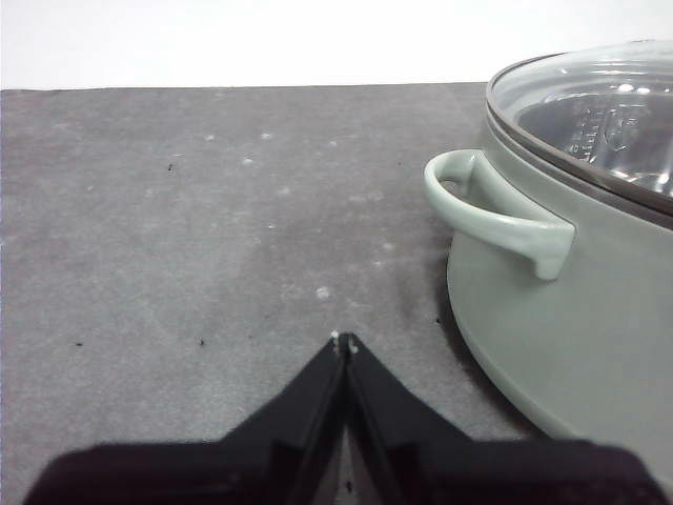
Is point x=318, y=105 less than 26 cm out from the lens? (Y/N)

N.

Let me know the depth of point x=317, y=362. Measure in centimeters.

11.0 cm, roughly.

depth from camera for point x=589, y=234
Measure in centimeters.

It's roughly 16.9 cm from the lens.

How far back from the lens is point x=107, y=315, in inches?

Its depth is about 12.2 in.

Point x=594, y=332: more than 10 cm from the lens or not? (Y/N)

Y.

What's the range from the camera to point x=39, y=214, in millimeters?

Point x=39, y=214 sits about 413 mm away.

